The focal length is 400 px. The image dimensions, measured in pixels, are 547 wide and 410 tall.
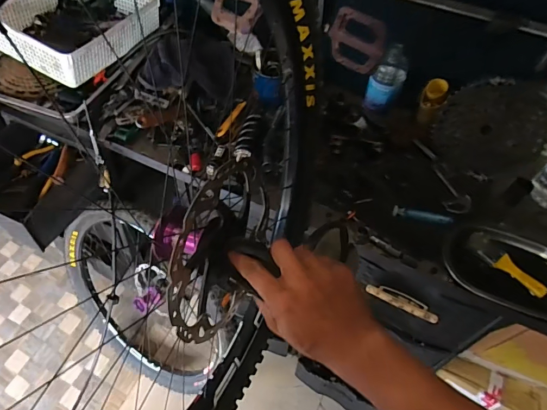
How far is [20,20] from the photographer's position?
869 millimetres

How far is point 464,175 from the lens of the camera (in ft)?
2.824

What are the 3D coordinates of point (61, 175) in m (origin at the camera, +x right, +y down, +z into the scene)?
(-0.526, -0.073, 0.955)

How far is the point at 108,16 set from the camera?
0.992 meters

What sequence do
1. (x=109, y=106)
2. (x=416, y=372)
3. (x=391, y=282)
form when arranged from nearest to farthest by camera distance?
(x=416, y=372)
(x=391, y=282)
(x=109, y=106)

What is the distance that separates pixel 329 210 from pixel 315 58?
30.6cm

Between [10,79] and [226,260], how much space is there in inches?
29.73

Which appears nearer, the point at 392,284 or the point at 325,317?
the point at 325,317

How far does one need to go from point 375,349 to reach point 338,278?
0.073 meters

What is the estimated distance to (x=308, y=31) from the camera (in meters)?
0.543

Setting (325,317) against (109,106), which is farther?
(109,106)

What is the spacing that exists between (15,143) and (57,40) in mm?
407

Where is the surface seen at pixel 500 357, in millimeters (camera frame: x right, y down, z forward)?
(514, 349, 934)

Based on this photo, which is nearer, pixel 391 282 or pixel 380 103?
pixel 391 282

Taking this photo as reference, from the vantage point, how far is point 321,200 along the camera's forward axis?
2.623 feet

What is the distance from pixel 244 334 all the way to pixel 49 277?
125.0 cm

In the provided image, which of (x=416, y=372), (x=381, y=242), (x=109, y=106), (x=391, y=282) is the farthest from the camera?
(x=109, y=106)

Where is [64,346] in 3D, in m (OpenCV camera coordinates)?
(-0.782, 0.531, 1.418)

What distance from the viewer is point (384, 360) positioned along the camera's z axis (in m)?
0.372

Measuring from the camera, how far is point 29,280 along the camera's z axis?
1.598 m

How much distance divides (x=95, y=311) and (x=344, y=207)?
3.562ft

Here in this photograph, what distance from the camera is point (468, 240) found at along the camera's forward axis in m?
0.752

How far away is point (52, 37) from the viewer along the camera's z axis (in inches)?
34.38
